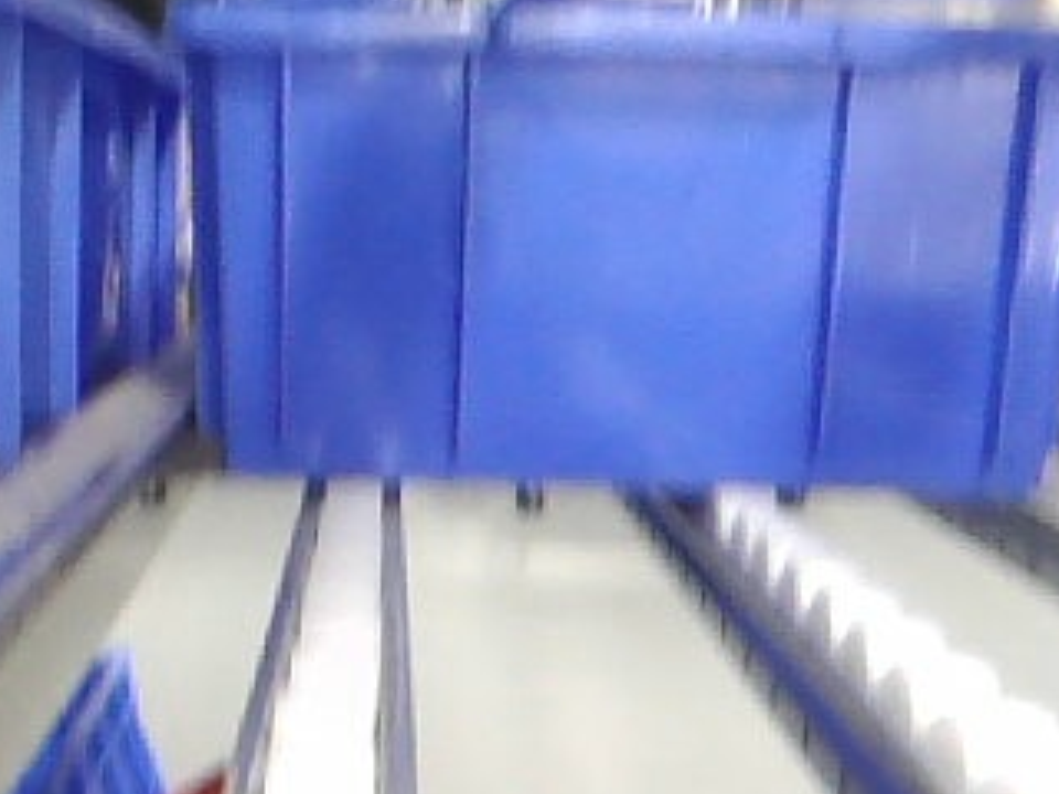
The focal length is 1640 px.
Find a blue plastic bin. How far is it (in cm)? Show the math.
Pixel: (772, 243)
Endpoints: (777, 482), (803, 19)
Apparent span = sqrt((803 - 777)^2 + (482 - 19)^2) = 464 px
True span: about 16.8 cm
Depth = focal length * true span / apparent span = 1640 * 16.8 / 464 = 59.4 cm
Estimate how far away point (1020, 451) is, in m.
0.629
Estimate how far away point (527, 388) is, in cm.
61.8
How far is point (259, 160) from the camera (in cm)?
59.7
